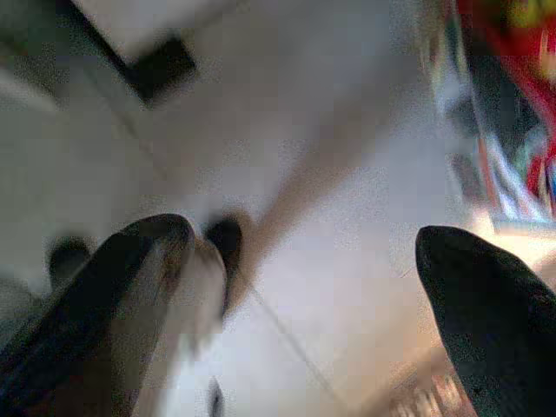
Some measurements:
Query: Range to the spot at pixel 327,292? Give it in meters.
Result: 0.652 m or so.
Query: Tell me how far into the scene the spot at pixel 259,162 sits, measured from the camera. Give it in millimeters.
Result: It's 623 mm away.
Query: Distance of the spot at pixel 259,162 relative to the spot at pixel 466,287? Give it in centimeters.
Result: My estimate is 55.9 cm.
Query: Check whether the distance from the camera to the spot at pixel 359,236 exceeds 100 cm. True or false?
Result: false
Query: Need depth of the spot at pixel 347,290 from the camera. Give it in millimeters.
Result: Maybe 654 mm.
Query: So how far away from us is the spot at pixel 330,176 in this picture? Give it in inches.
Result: It's roughly 25.0 in from the lens.
